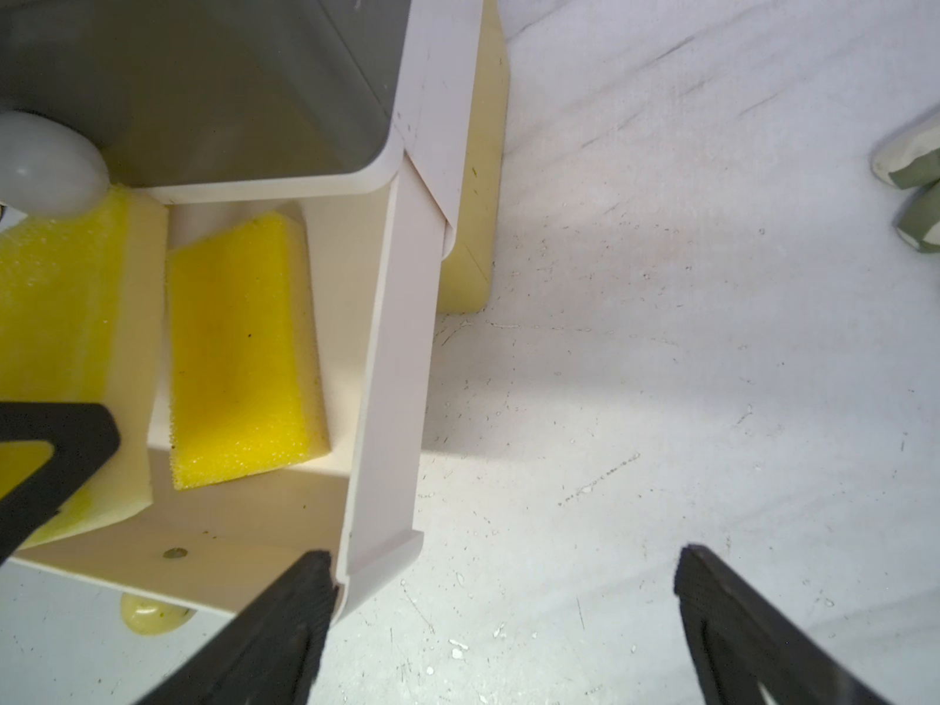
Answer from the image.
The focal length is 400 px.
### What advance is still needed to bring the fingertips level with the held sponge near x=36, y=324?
around 5.4 cm

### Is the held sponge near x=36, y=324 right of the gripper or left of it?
left

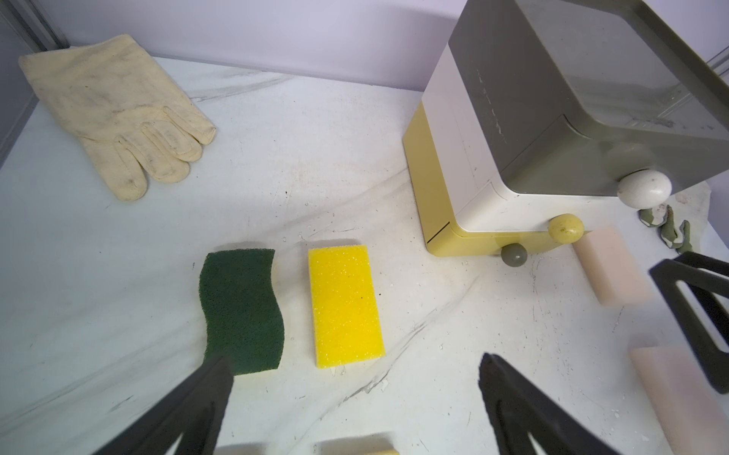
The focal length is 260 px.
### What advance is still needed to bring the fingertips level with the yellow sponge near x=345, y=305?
around 14.2 cm

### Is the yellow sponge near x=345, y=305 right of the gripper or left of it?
left

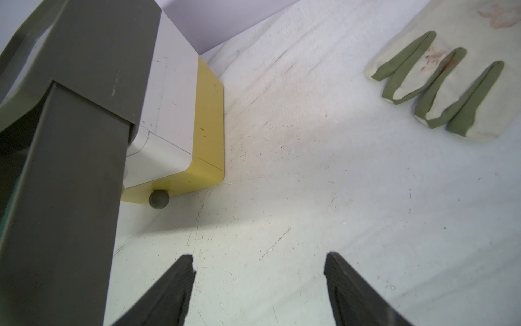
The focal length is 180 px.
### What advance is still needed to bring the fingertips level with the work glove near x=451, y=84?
around 14.6 cm

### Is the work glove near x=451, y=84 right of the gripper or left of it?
right

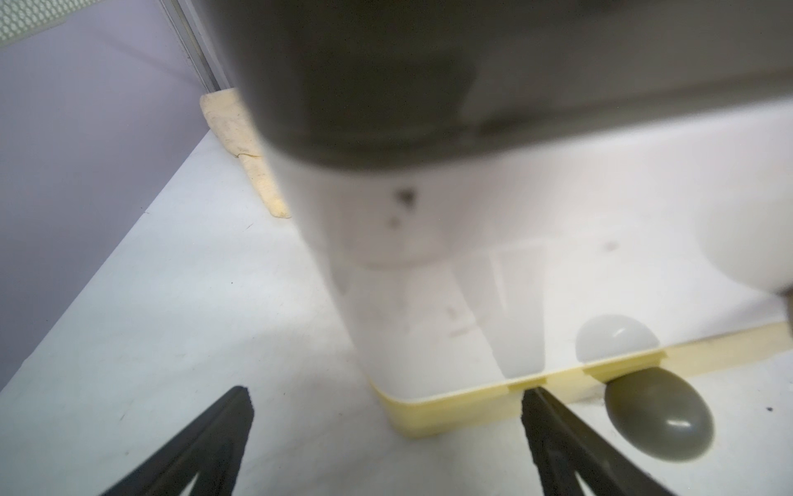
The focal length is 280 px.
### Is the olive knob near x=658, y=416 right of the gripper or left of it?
right

